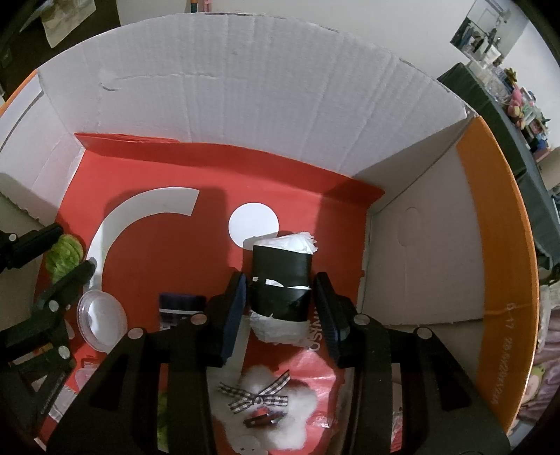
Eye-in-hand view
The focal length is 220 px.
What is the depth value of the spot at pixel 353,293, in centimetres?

12.6 centimetres

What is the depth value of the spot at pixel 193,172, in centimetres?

13.5 centimetres

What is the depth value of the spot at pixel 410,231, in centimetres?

9.8 centimetres

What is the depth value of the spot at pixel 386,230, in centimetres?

12.1 centimetres

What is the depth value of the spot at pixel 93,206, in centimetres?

11.9 centimetres

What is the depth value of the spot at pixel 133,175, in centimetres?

13.0 centimetres

